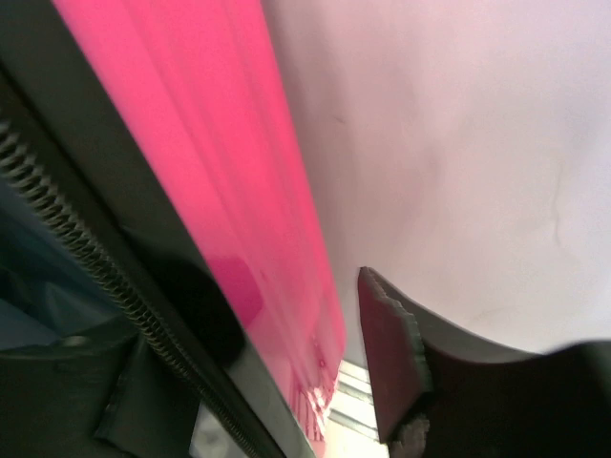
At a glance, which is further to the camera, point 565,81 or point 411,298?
point 411,298

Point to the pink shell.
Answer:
(239, 191)

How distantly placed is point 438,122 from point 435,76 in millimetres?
20

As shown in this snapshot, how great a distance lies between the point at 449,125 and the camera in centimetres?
16.5

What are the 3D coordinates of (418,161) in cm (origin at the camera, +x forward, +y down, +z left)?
(18.0, -3.5, -5.5)

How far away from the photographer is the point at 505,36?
0.137m

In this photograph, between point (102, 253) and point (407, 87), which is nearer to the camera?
point (102, 253)

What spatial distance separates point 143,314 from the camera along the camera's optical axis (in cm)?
7.5

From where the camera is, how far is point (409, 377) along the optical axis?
76 mm

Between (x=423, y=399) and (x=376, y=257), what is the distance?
186 mm

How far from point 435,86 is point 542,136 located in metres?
0.051

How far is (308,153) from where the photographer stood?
20.3 centimetres

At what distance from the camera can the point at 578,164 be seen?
160 mm

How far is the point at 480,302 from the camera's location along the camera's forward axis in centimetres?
24.7

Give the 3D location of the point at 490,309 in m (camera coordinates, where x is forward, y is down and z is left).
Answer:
(0.248, 0.050, -0.123)

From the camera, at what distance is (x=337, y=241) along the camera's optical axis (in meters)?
0.255

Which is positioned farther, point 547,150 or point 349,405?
point 349,405

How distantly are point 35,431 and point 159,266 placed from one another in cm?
3.3
